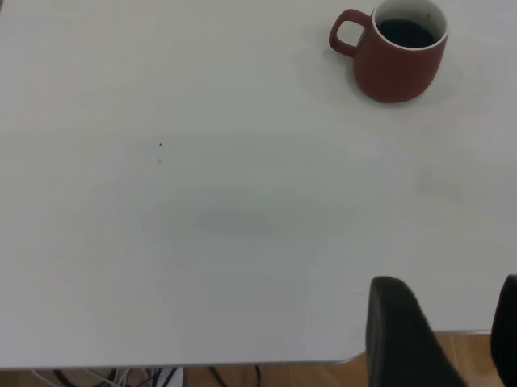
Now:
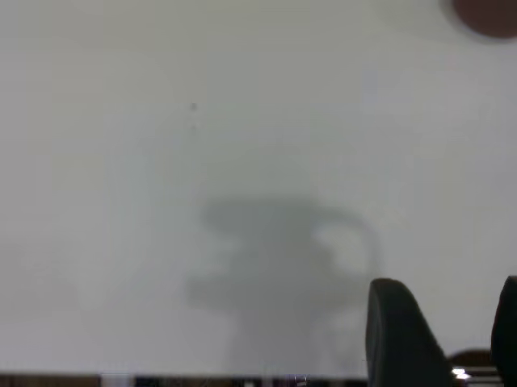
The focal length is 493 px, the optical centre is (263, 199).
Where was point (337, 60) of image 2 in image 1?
[276, 115]
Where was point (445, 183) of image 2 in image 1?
[364, 199]
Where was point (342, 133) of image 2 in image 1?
[281, 164]
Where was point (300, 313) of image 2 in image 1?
[246, 305]
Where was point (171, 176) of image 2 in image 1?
[137, 194]
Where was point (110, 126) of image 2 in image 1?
[88, 157]
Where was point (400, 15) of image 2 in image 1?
[322, 89]
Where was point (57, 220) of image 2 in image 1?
[27, 230]
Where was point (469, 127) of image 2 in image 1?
[379, 161]
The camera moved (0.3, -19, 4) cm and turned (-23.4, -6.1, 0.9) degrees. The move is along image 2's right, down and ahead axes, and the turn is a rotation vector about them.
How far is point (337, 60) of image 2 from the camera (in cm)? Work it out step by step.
Match in image 1: (276, 115)
Lens distortion: small
With the camera's turn undone = (276, 115) rotated by (23.4, 6.1, -0.9) degrees = (333, -125)
Parallax in y = -125 - 60 = -185 px
Pixels from centre = -125 - 199 = -324 px
Depth = (focal length · move down - pixels from centre · move ahead) / parallax = (493 · (-19) - (-324) · 4) / (-185) = (-9367 - (-1296)) / (-185) = -8071 / (-185) = 43.6 cm
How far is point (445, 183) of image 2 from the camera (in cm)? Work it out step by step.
Match in image 1: (364, 199)
Lens distortion: small
With the camera's turn undone = (364, 199) rotated by (23.4, 6.1, -0.9) degrees = (431, -20)
Parallax in y = -20 - 183 = -203 px
Pixels from centre = -20 - 199 = -219 px
Depth = (focal length · move down - pixels from centre · move ahead) / parallax = (493 · (-19) - (-219) · 4) / (-203) = (-9367 - (-876)) / (-203) = -8491 / (-203) = 41.8 cm
